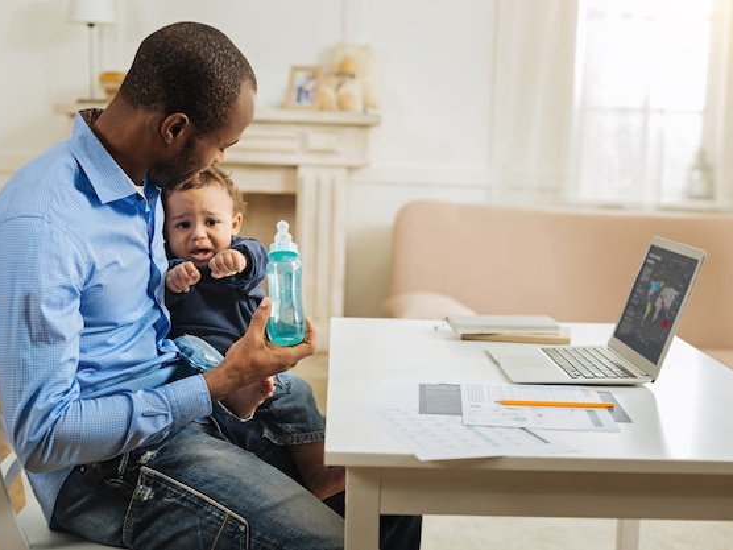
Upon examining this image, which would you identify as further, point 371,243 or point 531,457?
point 371,243

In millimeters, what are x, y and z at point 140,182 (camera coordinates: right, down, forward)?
(-365, -149, 1635)

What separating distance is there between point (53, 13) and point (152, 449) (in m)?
2.88

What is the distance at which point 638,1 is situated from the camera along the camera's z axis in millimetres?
3953

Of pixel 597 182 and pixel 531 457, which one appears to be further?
pixel 597 182

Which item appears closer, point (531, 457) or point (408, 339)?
point (531, 457)

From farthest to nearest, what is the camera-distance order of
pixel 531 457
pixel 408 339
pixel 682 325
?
pixel 682 325
pixel 408 339
pixel 531 457

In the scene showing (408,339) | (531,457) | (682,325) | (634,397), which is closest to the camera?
(531,457)

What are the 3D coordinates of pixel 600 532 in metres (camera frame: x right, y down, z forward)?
(0.67, 0.73, 2.90)

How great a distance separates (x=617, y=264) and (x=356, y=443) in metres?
2.55

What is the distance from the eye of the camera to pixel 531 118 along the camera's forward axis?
4.01 metres

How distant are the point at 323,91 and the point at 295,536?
2639mm

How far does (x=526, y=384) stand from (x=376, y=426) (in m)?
0.41

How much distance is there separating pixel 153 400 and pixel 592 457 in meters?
0.63

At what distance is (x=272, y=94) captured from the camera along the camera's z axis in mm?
4008

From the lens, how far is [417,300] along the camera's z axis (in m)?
3.46

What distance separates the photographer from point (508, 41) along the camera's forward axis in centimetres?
399

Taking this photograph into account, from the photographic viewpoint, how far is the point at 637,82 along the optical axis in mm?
3982

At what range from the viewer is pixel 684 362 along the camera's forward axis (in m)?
2.05

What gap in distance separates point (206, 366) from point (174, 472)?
12.8 inches

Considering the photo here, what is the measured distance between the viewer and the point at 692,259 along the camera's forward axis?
1877mm

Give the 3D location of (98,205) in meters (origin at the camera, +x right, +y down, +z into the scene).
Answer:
(-0.40, -0.11, 1.52)

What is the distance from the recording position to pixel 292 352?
5.14 ft
